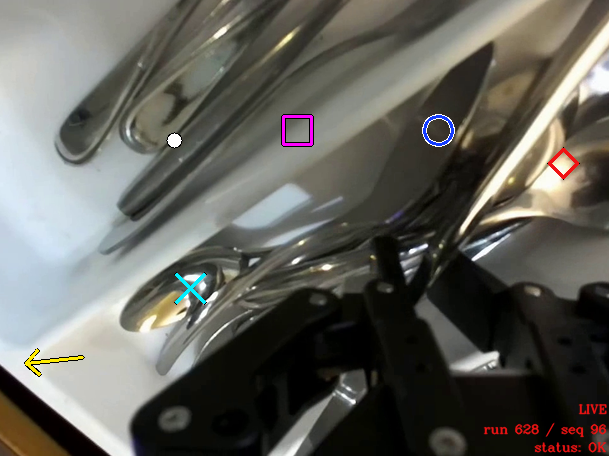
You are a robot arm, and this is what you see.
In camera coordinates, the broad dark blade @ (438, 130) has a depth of 15 centimeters.
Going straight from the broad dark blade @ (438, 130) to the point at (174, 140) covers 10 centimeters.
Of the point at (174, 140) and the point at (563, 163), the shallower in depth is the point at (563, 163).
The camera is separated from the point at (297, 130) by 16 centimeters.
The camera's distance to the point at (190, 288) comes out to 19 centimeters.
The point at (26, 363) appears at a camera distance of 18 centimeters.
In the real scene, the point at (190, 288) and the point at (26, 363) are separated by 7 centimeters, point to point.
